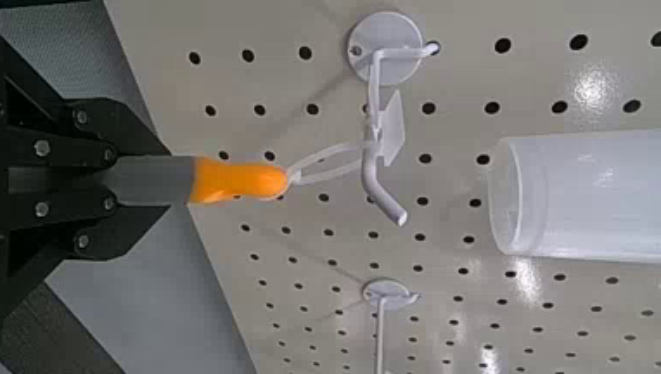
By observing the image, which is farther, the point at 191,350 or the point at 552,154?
the point at 191,350

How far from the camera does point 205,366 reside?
1.601 ft

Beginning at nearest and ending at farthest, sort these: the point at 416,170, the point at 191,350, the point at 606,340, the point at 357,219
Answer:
the point at 416,170
the point at 357,219
the point at 606,340
the point at 191,350

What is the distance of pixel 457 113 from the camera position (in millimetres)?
181

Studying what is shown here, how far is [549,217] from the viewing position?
0.274ft

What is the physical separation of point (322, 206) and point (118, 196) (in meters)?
0.133

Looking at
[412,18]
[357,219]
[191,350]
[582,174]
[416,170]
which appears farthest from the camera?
[191,350]

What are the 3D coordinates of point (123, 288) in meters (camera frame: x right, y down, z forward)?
(-0.223, 0.109, 0.399)

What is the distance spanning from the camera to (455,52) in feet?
0.538

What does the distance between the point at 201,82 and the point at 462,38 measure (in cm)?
12.8

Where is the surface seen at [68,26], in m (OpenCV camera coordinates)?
(-0.157, -0.096, 0.219)

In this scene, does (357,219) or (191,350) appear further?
(191,350)

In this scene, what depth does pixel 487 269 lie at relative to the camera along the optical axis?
0.792 ft

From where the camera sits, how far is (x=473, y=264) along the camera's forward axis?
0.790ft

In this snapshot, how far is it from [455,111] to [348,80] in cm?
5.4

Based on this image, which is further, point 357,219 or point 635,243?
point 357,219

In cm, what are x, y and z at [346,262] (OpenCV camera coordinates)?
(1.1, 5.2, 25.9)

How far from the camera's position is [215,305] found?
388 millimetres

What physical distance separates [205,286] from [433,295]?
0.730 feet

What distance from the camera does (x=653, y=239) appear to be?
8.4 centimetres

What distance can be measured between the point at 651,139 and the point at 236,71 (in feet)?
0.538

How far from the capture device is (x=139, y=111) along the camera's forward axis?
0.819 ft

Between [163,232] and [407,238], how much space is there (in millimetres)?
214
